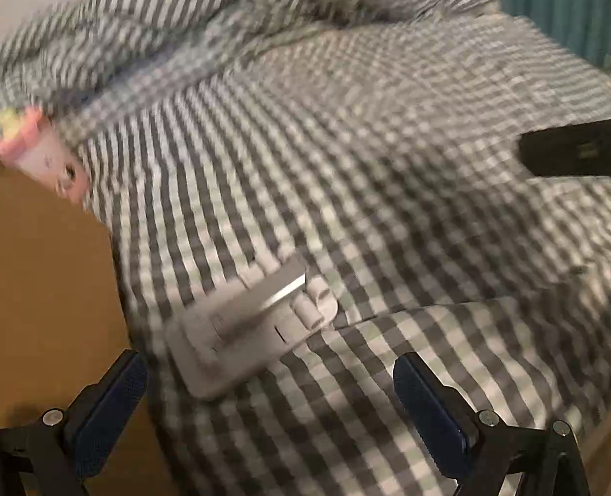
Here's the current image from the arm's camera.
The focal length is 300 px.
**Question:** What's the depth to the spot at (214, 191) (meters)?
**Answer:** The depth is 0.260 m.

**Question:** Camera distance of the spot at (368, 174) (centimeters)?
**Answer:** 24.2 cm.

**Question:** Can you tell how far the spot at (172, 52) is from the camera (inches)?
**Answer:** Approximately 14.0 in.

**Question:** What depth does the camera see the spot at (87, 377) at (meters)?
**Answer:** It's about 0.105 m away.

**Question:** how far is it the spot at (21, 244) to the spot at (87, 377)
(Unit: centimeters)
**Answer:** My estimate is 7.9 cm.

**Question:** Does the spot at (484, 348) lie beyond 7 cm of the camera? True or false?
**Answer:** true

